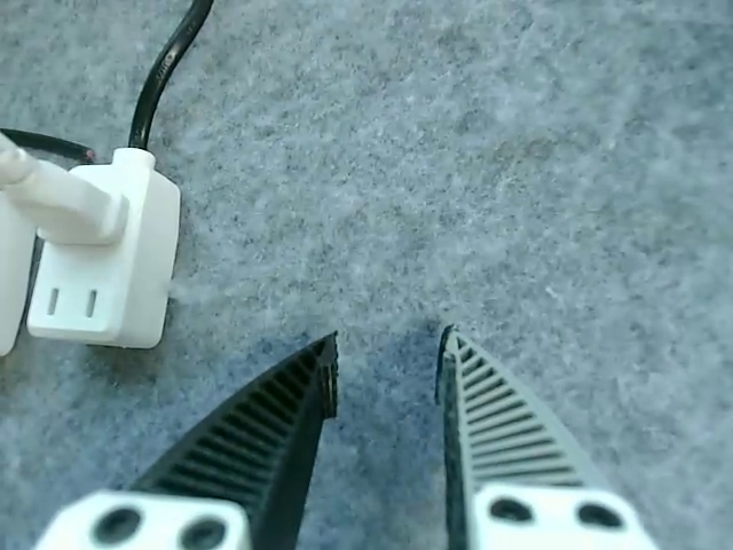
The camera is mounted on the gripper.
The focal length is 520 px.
**What's the distance from my viewpoint to pixel (105, 296) in centimeters?**
about 16.4 cm

**I'd like the distance from the camera to the white plug near (57, 198). Use centimeters.**
about 15.1 cm

